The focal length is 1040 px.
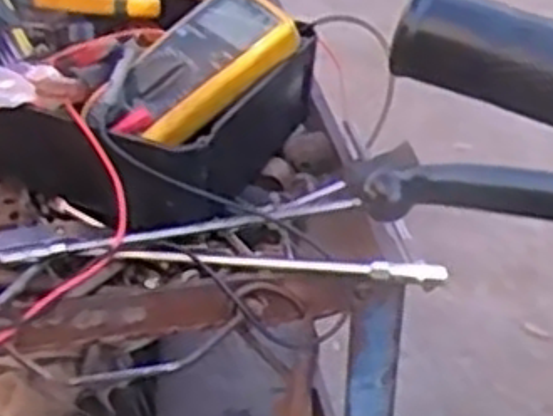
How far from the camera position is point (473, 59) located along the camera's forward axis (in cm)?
34.8

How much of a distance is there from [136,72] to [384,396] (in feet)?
0.998

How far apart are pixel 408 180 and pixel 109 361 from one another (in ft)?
2.566

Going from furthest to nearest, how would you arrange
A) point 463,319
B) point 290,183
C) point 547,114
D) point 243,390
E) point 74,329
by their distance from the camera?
1. point 463,319
2. point 243,390
3. point 290,183
4. point 74,329
5. point 547,114

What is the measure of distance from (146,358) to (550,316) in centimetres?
90.7

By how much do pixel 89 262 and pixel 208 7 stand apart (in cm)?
22.6

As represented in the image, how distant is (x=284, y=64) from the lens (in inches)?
31.04

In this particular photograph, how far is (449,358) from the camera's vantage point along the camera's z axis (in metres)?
1.672

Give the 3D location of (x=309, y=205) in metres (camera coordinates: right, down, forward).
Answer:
(0.023, -0.002, 0.755)

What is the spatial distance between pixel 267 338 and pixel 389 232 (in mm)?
116

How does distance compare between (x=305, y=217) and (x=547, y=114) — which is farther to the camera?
(x=305, y=217)

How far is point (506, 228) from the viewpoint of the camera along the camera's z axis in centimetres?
193.1

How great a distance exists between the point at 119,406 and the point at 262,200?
1.128 feet

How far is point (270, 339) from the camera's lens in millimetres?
705

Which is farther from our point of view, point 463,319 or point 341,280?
point 463,319

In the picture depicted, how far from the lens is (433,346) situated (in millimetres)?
1683

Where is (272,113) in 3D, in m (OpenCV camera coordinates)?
(-0.003, -0.073, 0.802)

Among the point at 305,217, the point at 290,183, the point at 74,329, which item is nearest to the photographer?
the point at 74,329

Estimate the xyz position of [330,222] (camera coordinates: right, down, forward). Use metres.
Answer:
(0.039, 0.010, 0.761)

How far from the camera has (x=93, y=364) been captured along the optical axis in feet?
3.363

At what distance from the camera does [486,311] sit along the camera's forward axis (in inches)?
68.92

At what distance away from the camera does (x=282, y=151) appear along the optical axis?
0.826 metres
